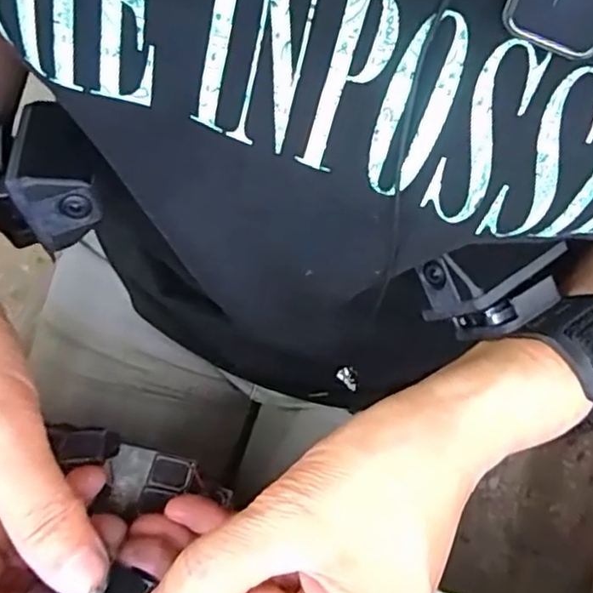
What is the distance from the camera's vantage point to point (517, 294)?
0.26 metres

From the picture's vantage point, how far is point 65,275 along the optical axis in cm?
41.9

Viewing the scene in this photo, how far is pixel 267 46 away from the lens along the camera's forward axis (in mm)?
194

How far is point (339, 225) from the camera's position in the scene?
0.23 metres

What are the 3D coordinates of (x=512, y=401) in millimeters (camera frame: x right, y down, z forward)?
(76, 36, 224)

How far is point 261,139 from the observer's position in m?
0.22

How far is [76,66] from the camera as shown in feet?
0.68

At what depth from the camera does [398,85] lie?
0.625ft

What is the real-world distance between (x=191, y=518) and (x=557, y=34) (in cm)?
19.8

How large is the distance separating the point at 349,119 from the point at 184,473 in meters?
0.16

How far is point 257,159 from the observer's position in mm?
222

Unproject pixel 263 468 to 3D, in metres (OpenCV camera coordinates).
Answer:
(-0.021, 0.117, 0.454)

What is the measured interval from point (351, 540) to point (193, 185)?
132 mm

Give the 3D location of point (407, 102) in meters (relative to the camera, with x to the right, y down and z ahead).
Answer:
(0.034, -0.058, 0.192)

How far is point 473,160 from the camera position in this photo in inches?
7.65

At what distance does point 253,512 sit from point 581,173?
0.14 m

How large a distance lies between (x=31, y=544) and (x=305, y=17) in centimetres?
17.7

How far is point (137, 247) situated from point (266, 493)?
182 mm
